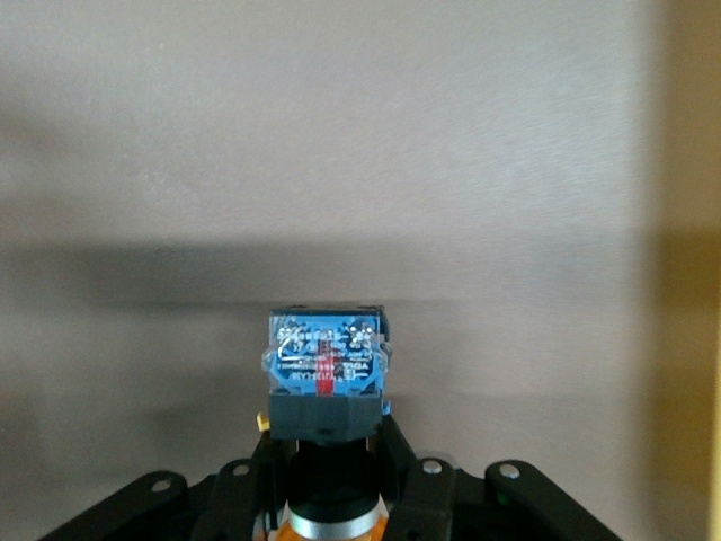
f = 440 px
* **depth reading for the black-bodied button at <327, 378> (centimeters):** 13
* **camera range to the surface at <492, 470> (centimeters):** 11
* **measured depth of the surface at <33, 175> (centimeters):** 18
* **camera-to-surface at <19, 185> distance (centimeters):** 18
